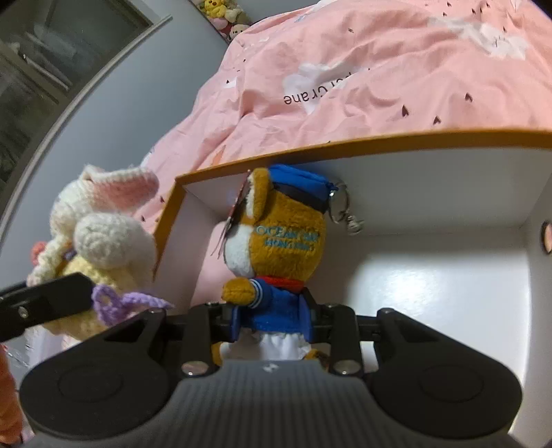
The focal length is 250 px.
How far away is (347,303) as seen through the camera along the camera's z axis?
0.656 feet

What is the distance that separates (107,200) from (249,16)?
2170 mm

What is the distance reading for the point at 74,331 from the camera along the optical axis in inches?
3.77

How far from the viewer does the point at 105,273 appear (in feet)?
0.344

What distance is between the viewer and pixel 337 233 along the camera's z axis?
222 mm

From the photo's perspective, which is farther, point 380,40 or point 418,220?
point 380,40

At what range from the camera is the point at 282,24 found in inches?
27.36

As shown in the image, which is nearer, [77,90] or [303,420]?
[303,420]

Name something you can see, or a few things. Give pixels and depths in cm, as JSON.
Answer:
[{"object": "rabbit", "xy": [104, 242], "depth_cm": 9.6}, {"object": "brown bear keychain", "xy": [286, 237], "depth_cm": 12.1}]

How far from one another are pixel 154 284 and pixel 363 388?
0.591 ft

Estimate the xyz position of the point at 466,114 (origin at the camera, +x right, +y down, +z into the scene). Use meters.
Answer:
(0.217, -0.131, 0.205)

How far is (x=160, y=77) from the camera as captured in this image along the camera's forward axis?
129.1cm

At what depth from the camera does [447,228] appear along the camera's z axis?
0.576 ft

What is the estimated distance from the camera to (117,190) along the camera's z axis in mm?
130

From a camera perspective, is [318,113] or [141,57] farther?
[141,57]

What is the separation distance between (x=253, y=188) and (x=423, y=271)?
0.491 feet

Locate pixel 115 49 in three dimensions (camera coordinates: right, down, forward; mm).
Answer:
(-987, -1147, 1083)

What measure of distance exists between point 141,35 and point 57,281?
5.882 feet
